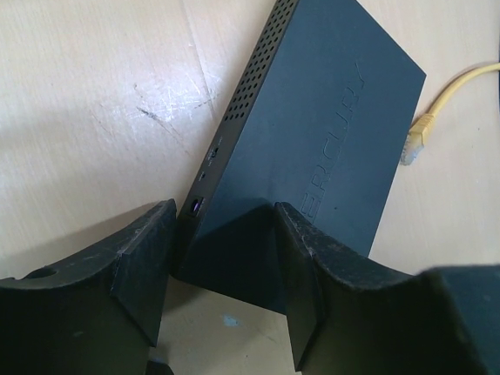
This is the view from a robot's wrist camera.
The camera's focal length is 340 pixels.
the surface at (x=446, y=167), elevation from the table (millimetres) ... 0
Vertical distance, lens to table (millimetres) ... 147
